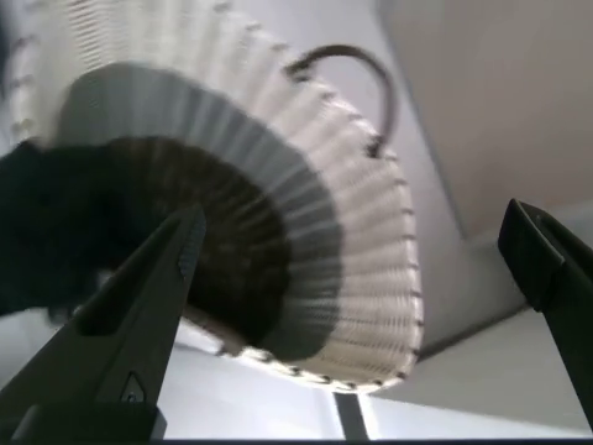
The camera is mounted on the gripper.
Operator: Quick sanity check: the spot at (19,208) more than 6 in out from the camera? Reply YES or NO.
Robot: YES
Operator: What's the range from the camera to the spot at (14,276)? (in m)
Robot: 0.299 m
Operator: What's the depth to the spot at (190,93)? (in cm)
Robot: 57.9 cm
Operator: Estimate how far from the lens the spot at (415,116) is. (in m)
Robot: 1.230 m
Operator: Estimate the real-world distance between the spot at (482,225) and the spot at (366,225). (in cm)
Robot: 73.5 cm
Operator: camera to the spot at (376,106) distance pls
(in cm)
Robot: 114.6 cm
